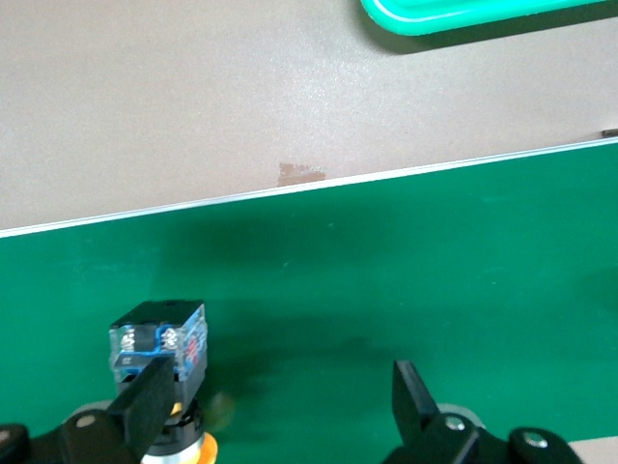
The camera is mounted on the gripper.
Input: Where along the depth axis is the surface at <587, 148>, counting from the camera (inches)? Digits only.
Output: 6.4
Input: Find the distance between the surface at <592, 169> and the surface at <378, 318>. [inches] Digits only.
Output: 4.6
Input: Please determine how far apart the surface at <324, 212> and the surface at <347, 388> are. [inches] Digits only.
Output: 3.5
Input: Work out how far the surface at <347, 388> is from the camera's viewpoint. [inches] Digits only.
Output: 7.2
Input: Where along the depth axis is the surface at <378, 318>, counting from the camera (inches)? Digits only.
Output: 7.0
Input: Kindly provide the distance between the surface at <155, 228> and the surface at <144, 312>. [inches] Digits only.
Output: 1.5
